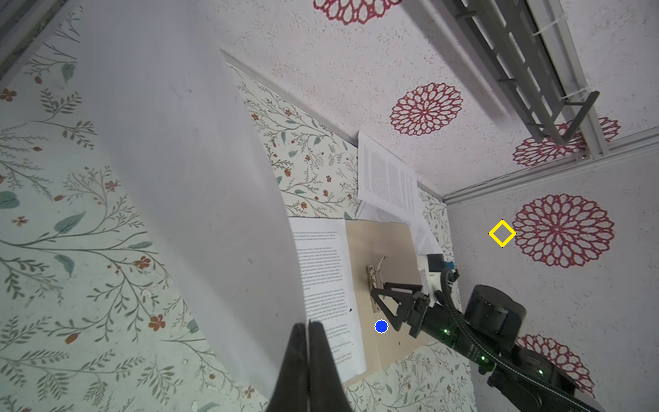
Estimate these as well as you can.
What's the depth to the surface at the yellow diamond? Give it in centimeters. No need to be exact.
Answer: 79 centimeters
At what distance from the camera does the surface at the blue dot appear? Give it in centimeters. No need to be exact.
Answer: 53 centimeters
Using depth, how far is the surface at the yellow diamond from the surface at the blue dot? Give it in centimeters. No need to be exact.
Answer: 59 centimeters
